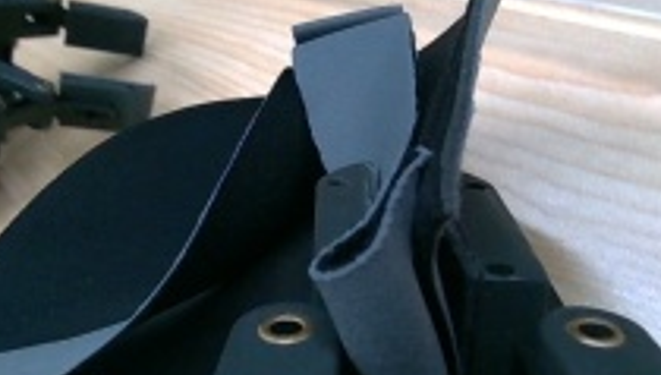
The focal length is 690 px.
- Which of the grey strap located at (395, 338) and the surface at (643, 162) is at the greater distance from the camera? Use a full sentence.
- Comparing the grey strap located at (395, 338) with the surface at (643, 162), the object at greater depth is the surface at (643, 162).
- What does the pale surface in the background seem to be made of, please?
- It appears to be wood.
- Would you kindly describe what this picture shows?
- It is a slightly blurry close-up of flexible grey and black strips folded among dark parts, against a pale wood-grained surface.
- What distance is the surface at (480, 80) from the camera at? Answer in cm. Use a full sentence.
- Relative to the camera, the surface at (480, 80) sits at a depth of 25.3 cm.
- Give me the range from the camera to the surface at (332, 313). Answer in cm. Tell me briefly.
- The camera depth at the surface at (332, 313) is 7.3 cm.
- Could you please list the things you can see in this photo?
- I can see folded grey and black strips of material, black parts with metal-rimmed holes, some dark jointed pieces at the upper left, and a light surface with a wood grain.
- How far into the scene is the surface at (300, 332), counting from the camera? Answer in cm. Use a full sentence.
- In this image, the depth of the surface at (300, 332) is roughly 7.7 cm.
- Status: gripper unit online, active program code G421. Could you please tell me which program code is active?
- The active code is G421.
